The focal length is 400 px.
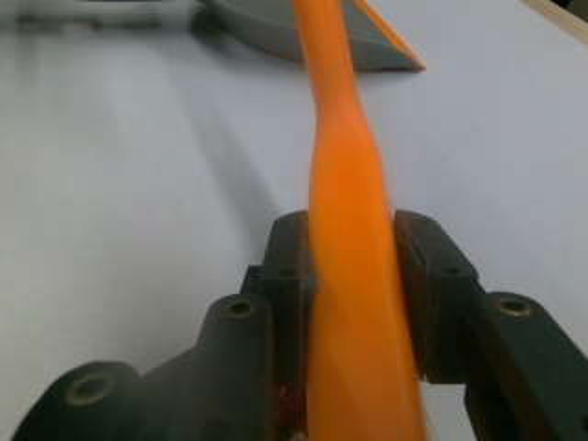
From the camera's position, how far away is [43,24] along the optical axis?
29.1cm

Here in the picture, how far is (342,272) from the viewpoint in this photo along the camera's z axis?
0.270ft

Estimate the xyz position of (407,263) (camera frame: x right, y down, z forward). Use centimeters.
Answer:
(2.4, 0.9, 8.4)

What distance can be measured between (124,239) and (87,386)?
0.12 m

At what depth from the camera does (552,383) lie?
0.05m

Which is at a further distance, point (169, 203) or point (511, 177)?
point (511, 177)

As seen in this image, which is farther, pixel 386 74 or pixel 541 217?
pixel 386 74

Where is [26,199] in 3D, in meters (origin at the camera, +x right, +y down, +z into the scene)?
(-0.120, -0.010, 0.185)

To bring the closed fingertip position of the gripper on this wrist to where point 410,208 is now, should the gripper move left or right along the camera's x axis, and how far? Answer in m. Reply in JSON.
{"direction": "right", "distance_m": 0.043}

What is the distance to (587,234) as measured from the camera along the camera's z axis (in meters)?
0.19

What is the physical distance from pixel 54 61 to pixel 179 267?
0.19 metres

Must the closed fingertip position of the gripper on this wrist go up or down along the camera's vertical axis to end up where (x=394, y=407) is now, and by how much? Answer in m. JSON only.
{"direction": "down", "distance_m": 0.024}

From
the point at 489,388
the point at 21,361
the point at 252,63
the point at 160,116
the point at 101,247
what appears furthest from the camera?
the point at 252,63

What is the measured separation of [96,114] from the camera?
22.8cm

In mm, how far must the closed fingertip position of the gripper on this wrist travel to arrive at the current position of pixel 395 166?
116

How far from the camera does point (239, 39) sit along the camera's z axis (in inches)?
11.63

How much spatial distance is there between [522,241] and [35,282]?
210 mm

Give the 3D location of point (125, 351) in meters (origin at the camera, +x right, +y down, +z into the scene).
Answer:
(-0.058, 0.046, 0.141)

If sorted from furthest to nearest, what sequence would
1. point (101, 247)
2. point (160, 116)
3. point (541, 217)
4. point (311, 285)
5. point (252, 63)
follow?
point (252, 63)
point (160, 116)
point (541, 217)
point (101, 247)
point (311, 285)

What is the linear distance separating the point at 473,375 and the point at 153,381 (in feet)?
0.18

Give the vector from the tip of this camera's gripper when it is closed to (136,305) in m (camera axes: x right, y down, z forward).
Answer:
(-0.074, 0.026, 0.041)

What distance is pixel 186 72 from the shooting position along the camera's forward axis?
26.3 cm

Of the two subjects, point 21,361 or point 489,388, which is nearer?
point 489,388

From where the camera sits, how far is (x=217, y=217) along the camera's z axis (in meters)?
0.18

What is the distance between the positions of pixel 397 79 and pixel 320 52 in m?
0.20

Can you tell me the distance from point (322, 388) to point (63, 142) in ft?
0.66

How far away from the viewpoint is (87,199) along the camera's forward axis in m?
0.19
